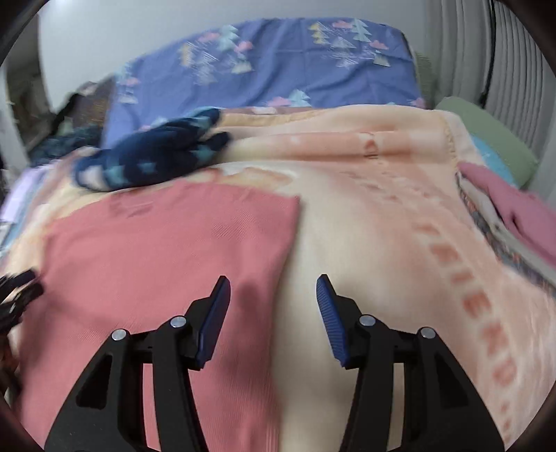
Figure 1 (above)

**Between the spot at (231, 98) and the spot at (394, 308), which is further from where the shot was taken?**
The spot at (231, 98).

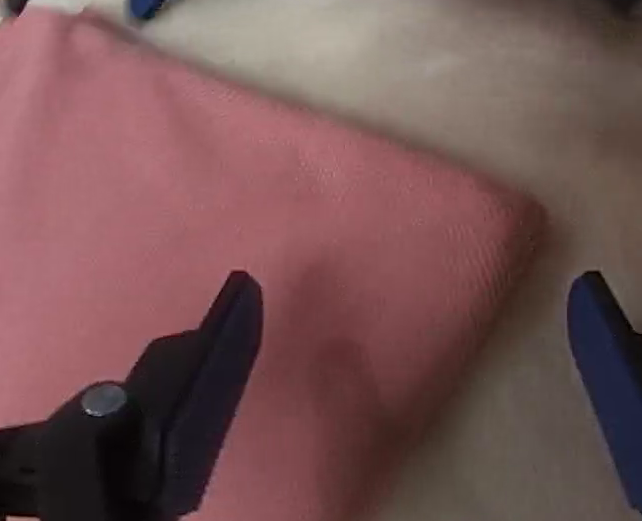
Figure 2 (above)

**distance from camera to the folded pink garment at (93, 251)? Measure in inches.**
Roughly 7.0 inches.

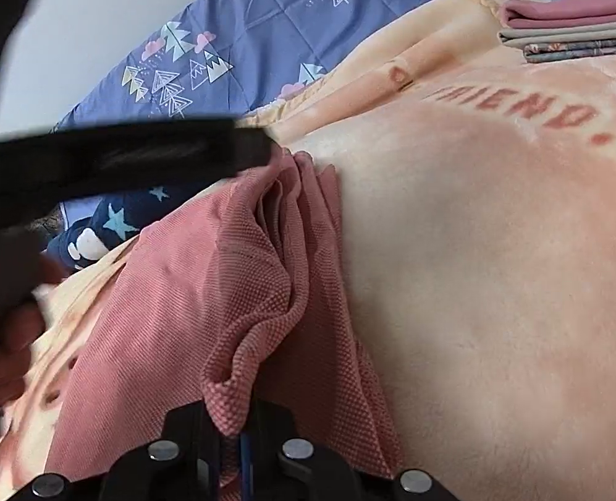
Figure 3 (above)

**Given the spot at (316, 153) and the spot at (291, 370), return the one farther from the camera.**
The spot at (316, 153).

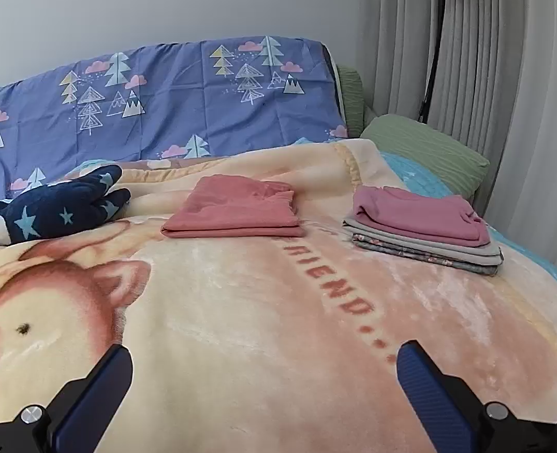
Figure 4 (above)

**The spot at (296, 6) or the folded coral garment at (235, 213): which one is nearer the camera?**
The folded coral garment at (235, 213).

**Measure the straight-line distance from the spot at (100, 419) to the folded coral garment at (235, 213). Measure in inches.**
Roughly 16.4 inches.

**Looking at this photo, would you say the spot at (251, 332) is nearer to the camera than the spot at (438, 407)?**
No.

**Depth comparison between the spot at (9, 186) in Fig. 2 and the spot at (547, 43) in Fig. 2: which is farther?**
The spot at (9, 186) in Fig. 2.

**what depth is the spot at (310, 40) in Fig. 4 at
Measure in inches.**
Roughly 46.5 inches.

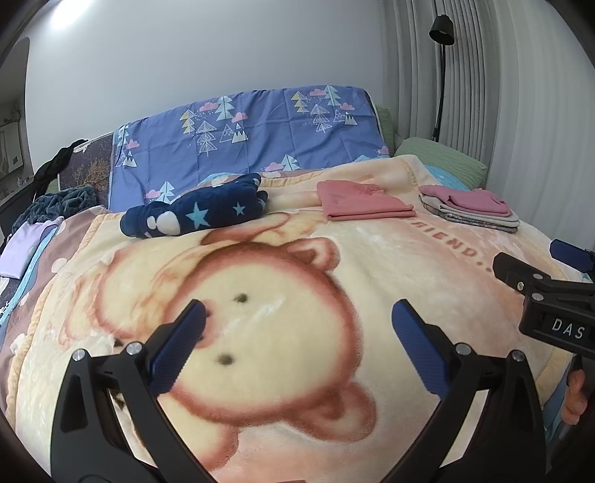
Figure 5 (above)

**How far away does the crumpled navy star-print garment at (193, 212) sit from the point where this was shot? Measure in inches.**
Roughly 17.6 inches.

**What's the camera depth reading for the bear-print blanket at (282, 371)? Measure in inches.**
Roughly 8.0 inches.

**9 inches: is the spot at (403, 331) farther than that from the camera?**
No.

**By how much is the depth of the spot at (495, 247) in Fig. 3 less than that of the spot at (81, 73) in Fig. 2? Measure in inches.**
2.7 inches.

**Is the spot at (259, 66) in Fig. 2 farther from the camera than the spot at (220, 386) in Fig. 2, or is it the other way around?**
The spot at (259, 66) in Fig. 2.

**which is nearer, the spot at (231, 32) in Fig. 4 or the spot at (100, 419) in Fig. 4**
The spot at (100, 419) in Fig. 4.

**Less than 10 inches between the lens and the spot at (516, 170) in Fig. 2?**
Yes.

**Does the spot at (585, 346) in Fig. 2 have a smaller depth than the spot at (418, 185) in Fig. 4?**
Yes.

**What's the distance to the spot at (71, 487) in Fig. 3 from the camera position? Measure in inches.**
Roughly 2.3 inches.

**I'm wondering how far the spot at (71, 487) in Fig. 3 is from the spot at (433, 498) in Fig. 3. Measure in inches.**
Roughly 3.1 inches.

